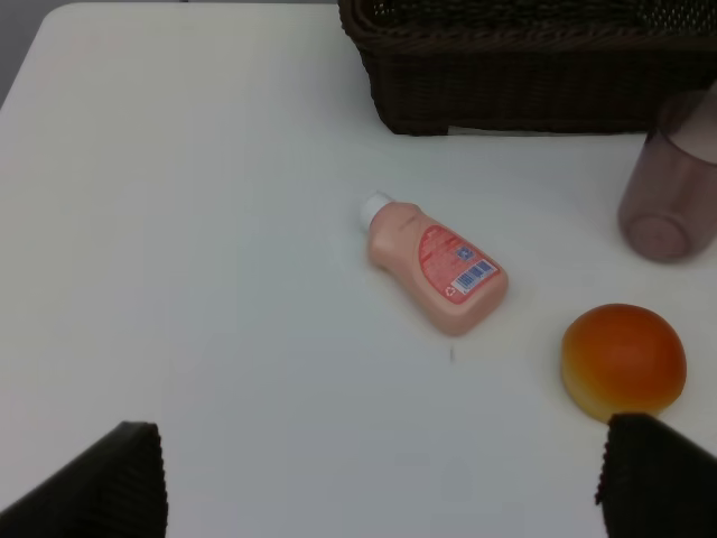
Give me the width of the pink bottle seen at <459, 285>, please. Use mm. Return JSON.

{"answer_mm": 48}

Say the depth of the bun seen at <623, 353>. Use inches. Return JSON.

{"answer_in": 14.4}

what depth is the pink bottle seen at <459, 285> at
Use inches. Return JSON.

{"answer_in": 16.0}

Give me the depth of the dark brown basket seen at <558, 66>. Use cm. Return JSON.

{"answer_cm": 46.6}

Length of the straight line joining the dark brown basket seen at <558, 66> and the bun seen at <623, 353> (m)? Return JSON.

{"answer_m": 0.208}

